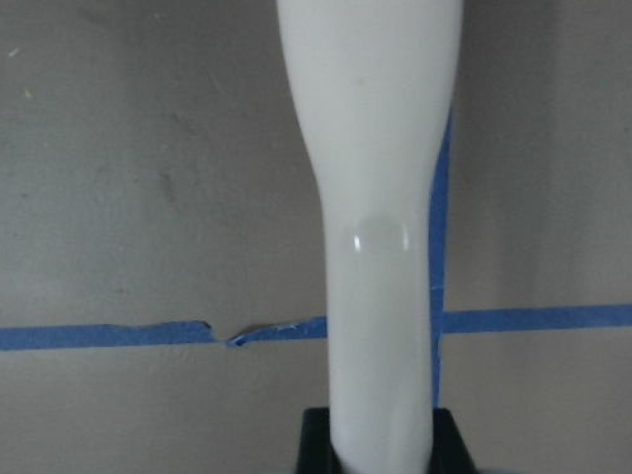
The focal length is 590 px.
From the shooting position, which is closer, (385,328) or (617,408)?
(385,328)

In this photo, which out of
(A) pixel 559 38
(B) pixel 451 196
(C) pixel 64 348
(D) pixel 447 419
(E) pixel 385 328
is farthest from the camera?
(C) pixel 64 348

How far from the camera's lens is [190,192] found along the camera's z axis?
20.6 cm

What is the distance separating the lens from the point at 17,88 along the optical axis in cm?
19.3

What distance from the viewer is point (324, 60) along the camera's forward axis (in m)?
0.12

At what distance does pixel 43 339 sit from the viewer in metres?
0.23

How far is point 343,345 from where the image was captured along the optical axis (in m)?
0.13

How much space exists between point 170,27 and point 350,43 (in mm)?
90

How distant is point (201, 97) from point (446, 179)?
0.285ft

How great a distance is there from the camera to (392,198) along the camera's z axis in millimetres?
124

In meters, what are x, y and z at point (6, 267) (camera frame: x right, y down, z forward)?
(-0.113, 0.011, 0.218)

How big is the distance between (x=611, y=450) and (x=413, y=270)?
0.18 meters

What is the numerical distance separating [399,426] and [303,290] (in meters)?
0.10

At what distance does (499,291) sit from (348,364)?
0.11 metres

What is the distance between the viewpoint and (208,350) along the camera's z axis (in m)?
0.23

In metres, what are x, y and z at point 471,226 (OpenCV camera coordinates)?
(0.056, -0.004, 0.210)

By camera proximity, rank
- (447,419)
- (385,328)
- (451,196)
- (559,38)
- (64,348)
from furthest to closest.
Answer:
(64,348) > (451,196) > (559,38) > (447,419) > (385,328)

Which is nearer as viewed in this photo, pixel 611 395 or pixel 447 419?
pixel 447 419

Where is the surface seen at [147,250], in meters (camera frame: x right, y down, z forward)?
(-0.061, 0.005, 0.215)

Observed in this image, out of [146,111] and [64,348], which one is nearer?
[146,111]

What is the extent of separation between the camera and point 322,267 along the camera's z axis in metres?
0.22

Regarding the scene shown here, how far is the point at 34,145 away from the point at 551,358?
0.21 metres

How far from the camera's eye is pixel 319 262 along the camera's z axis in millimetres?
216
